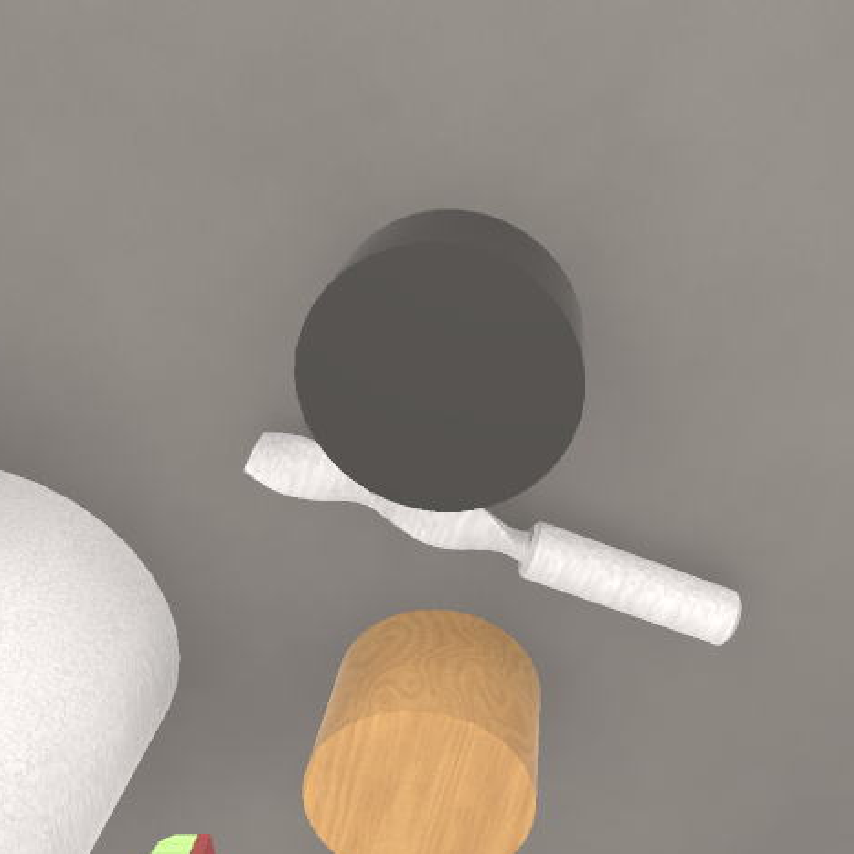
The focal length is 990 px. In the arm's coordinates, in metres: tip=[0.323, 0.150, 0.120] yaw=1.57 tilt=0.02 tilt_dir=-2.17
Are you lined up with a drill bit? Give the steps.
Drill bit: at (533, 547)
Where the gripper would land: (562, 582)
Error right in the picture ≈ -0.006 m
Error up in the picture ≈ 0.015 m
Picture right, in the arm's axes = (cos(yaw), sin(yaw)) = (cos(1.57), sin(1.57)) = (0.001, 1.000)
Picture up, in the arm's axes = (-sin(yaw), cos(yaw)) = (-1.000, 0.001)
Move = error right × picture right + error up × picture up = -0.006 × (0.001, 1.000) + 0.015 × (-1.000, 0.001) = (-0.015, -0.006) m
Goal = tip + move = (0.323, 0.150) + (-0.015, -0.006) = (0.308, 0.144) m
Distance to move = √((-0.015)² + (-0.006)²) = 0.016 m
Lined up (within 0.02 m)? 0.016 < 0.02, so yes
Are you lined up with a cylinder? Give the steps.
Cylinder: at (427, 748)
Where the gripper would land: (562, 582)
Error right in the picture ≈ -0.026 m
Error up in the picture ≈ -0.016 m
Picture right, in the arm's axes = (cos(yaw), sin(yaw)) = (cos(1.57), sin(1.57)) = (0.001, 1.000)
Picture up, in the arm's axes = (-sin(yaw), cos(yaw)) = (-1.000, 0.001)
Move = error right × picture right + error up × picture up = -0.026 × (0.001, 1.000) + (-0.016) × (-1.000, 0.001) = (0.016, -0.026) m
Goal = tip + move = (0.323, 0.150) + (0.016, -0.026) = (0.339, 0.124) m
Distance to move = √(0.016² + (-0.026)²) = 0.031 m
Lined up (within 0.02 m)? 0.031 ≥ 0.02, so no
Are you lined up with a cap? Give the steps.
Cap: at (445, 362)
Where the gripper would land: (562, 582)
Error right in the picture ≈ -0.019 m
Error up in the picture ≈ 0.060 m
Picture right, in the arm's axes = (cos(yaw), sin(yaw)) = (cos(1.57), sin(1.57)) = (0.001, 1.000)
Picture up, in the arm's axes = (-sin(yaw), cos(yaw)) = (-1.000, 0.001)
Move = error right × picture right + error up × picture up = -0.019 × (0.001, 1.000) + 0.060 × (-1.000, 0.001) = (-0.060, -0.019) m
Goal = tip + move = (0.323, 0.150) + (-0.060, -0.019) = (0.263, 0.131) m
Distance to move = √((-0.060)² + (-0.019)²) = 0.063 m
Lined up (within 0.02 m)? 0.063 ≥ 0.02, so no
